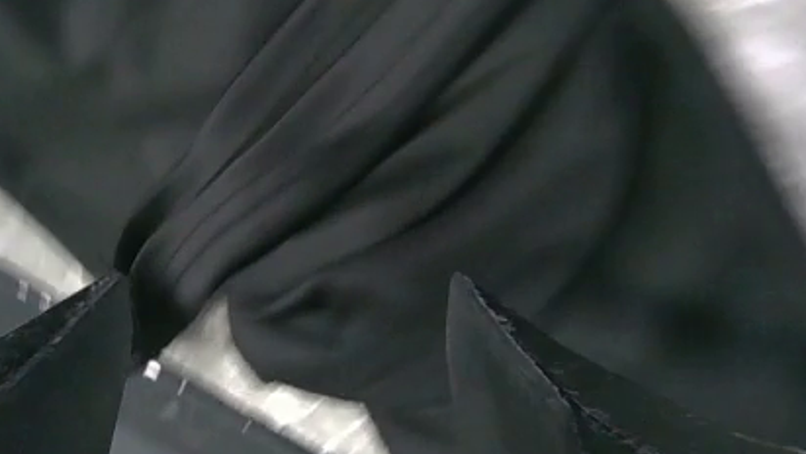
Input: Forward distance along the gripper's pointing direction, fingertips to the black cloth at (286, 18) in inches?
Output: approximately 4.2 inches
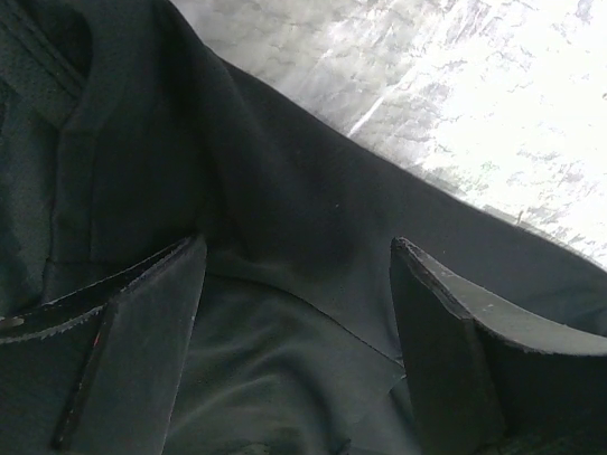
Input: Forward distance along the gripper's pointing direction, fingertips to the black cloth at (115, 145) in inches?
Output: approximately 0.3 inches
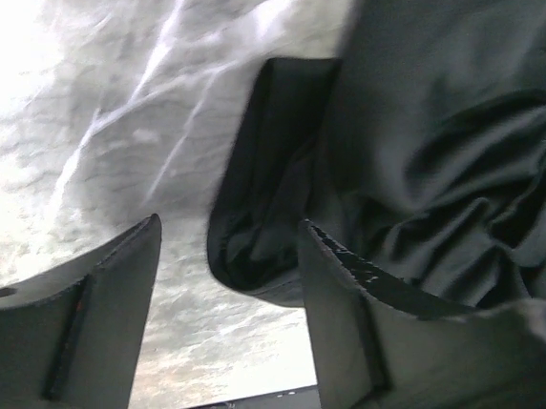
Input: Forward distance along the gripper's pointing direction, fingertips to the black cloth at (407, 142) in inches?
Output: approximately 0.6 inches
